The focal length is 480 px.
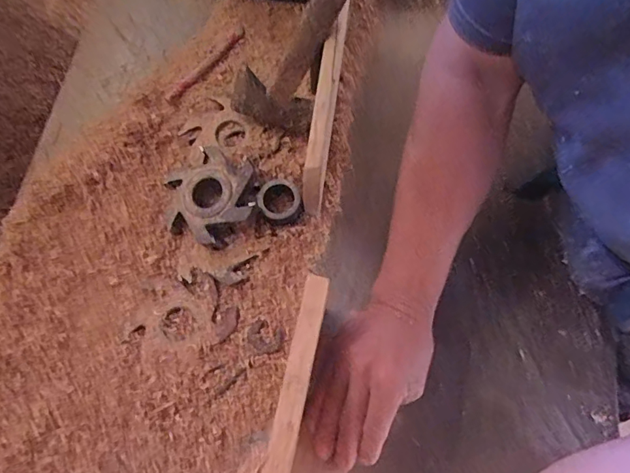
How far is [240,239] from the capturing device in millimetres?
528

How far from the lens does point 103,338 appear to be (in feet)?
1.64

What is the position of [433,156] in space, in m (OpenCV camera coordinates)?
(0.104, -0.070, 0.415)

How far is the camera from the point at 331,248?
0.55 meters

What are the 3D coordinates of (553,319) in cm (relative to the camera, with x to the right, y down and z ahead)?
(25.8, 8.9, 51.5)

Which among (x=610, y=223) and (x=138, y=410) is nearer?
(x=610, y=223)

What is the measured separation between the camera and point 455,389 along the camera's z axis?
1.617 ft

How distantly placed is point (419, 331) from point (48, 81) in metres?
1.16

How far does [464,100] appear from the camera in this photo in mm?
397

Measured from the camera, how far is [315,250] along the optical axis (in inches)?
21.28

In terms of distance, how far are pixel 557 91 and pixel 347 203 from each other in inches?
10.72

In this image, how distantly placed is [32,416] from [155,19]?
503mm

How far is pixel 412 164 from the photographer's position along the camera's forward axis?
419mm

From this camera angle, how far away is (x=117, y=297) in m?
0.52

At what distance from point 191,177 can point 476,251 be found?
0.33m

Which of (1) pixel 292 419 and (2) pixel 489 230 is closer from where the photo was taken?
(1) pixel 292 419

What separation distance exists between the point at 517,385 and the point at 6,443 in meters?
0.51

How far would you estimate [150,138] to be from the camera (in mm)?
568

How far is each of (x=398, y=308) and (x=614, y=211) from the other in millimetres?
190

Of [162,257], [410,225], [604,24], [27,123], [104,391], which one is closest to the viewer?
[604,24]

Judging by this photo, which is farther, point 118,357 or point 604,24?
point 118,357

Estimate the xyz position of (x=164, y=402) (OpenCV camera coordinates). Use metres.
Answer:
(-0.149, 0.164, 0.471)

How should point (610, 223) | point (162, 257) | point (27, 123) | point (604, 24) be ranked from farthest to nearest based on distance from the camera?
point (27, 123)
point (162, 257)
point (610, 223)
point (604, 24)
